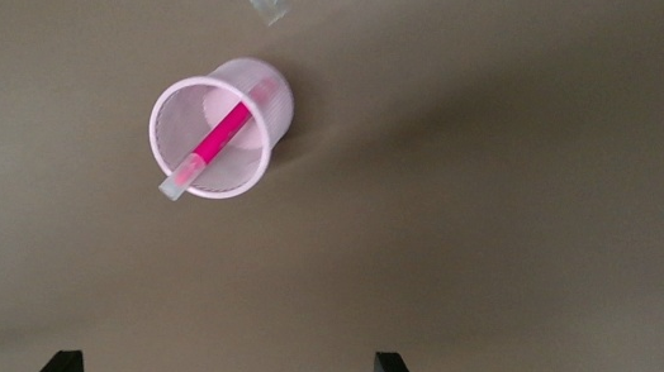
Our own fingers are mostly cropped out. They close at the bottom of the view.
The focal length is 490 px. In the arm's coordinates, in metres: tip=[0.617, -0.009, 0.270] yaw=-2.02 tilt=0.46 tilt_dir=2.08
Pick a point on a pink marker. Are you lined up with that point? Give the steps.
Pink marker: pixel (217, 139)
Spot straight below the gripper: (339, 108)
Error right in the picture ≈ -0.075 m
Error up in the picture ≈ -0.001 m
Picture right, in the arm's axes = (cos(yaw), sin(yaw)) = (cos(-2.02), sin(-2.02)) = (-0.434, -0.901)
Picture up, in the arm's axes = (-sin(yaw), cos(yaw)) = (0.901, -0.434)
Move = error right × picture right + error up × picture up = -0.075 × (-0.434, -0.901) + (-0.001) × (0.901, -0.434) = (0.032, 0.068) m
Goal = tip + move = (0.617, -0.009) + (0.032, 0.068) = (0.649, 0.059) m
Length of the move = √(0.032² + 0.068²) = 0.075 m
Lined up (within 0.02 m)? 0.075 ≥ 0.02, so no
